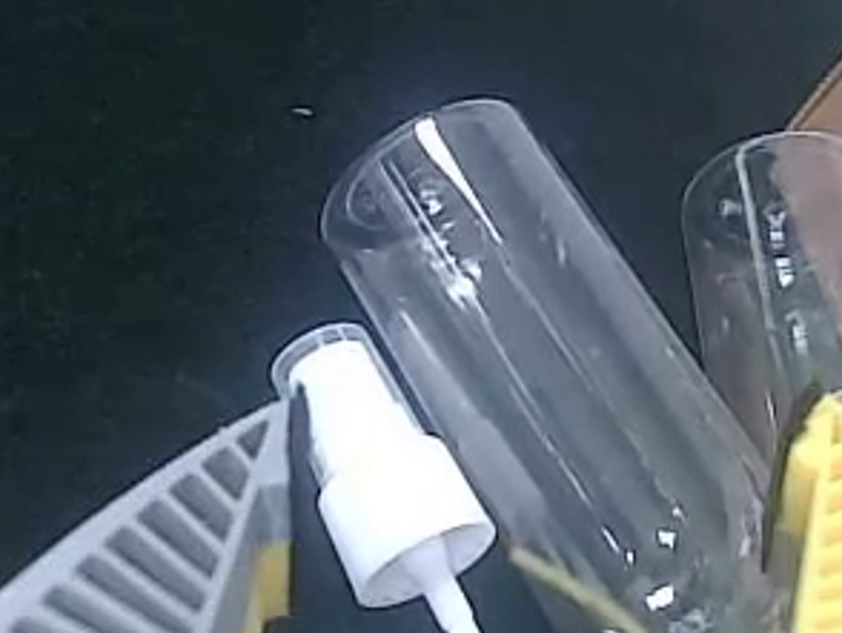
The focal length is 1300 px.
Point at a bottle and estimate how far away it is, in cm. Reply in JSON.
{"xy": [528, 342], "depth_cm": 20.2}
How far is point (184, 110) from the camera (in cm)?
24.3
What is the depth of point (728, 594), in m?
0.190
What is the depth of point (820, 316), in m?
0.236
